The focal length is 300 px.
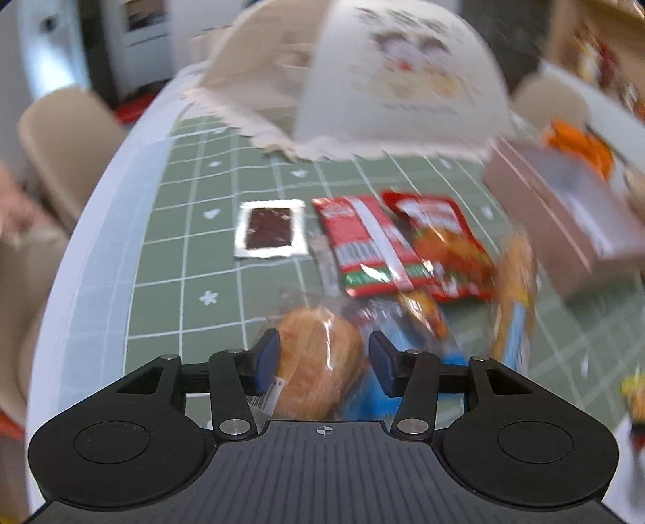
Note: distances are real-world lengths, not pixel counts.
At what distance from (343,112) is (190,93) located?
0.395 m

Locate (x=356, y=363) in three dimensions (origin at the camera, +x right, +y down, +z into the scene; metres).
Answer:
(0.016, 0.047, 0.139)

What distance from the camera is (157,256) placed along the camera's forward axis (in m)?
0.242

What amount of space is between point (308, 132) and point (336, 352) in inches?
12.02

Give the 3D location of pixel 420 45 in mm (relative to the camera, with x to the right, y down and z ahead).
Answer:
(141, -322, 337)

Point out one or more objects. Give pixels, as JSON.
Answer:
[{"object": "clear-wrapped golden bread roll", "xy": [316, 358]}]

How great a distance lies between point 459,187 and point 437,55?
217mm

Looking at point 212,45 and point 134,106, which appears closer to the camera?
point 212,45

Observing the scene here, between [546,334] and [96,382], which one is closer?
[96,382]

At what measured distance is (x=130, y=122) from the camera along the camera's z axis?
2.252m

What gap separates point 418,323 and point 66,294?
30.5cm

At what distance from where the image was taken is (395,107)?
1.182 feet

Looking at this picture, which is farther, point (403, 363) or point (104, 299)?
point (104, 299)

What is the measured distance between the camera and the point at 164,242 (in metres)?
0.253

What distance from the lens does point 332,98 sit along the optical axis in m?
0.346

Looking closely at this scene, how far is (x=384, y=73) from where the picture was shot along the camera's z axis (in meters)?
0.343

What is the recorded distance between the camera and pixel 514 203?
0.288 m

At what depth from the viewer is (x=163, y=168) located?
1.099 feet
